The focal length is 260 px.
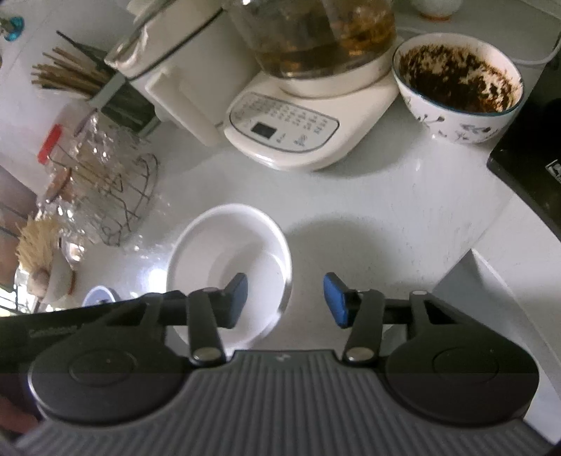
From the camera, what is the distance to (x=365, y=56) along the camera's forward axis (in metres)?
0.186

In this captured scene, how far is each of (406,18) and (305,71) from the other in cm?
27.3

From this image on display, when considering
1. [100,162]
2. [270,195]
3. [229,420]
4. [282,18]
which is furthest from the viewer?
[100,162]

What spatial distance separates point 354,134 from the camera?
20.4cm

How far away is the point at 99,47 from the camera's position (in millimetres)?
318

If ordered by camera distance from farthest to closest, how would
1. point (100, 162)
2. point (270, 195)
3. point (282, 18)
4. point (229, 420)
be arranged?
point (100, 162), point (270, 195), point (282, 18), point (229, 420)

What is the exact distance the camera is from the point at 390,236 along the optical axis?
0.633 feet

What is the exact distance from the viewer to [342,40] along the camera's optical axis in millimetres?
172

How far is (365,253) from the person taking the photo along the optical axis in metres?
0.196

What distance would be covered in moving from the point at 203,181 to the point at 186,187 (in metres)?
0.028

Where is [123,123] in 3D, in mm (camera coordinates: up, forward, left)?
(175, 394, 302)

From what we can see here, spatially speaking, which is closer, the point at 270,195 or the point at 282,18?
the point at 282,18

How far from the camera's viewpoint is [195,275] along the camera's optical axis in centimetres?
22.0

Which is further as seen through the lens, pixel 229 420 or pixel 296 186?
pixel 296 186

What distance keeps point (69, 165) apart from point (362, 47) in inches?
14.48

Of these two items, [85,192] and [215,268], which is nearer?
[215,268]

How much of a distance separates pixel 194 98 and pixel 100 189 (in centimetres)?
17.8

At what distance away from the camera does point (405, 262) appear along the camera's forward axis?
18.0cm

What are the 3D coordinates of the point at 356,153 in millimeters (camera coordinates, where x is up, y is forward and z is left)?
(60, 234, -68)

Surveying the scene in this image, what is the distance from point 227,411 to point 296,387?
0.62 inches

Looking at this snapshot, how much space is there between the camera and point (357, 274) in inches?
7.56

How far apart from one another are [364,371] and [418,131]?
0.231m

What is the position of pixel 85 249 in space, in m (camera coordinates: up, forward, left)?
(-0.061, 0.388, 0.384)
